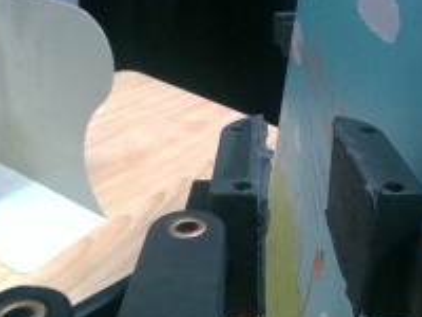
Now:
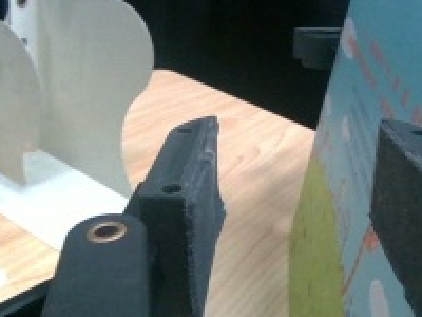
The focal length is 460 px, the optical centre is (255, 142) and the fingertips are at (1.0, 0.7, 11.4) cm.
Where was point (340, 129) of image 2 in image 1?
[294, 139]
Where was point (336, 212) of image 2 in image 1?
[293, 229]
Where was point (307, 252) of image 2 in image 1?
[273, 267]
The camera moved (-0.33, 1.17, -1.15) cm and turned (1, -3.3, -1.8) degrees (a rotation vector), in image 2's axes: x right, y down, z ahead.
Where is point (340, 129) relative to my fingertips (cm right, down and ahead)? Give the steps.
Same point in image 1: (294, 139)
Lens distortion: small
Without the rotation = (294, 139) rotated by (-1, 3.3, 1.8) degrees = (321, 149)
Parallax in y = 149 - 129 = 20 px
Pixels from centre = 149 - 142 = 7 px
Depth = (focal length * move down - pixels from centre * move ahead) / parallax = (460 * 1.17 - 7 * (-1.15)) / 20 = (538.2 - (-8.05)) / 20 = 546.25 / 20 = 27.3 cm
Right of the camera = (x - centre x) * depth / focal length = (340 - 255) * 27.3 / 460 = 5.0 cm
Down from the camera = (y - centre y) * depth / focal length = (129 - 142) * 27.3 / 460 = -0.8 cm
From the fingertips = (right, down, depth) - fingertips = (5.0, -0.8, 27.3) - (1.0, 0.7, 11.4) = (4.0, -1.5, 15.9) cm
Between the fingers? no
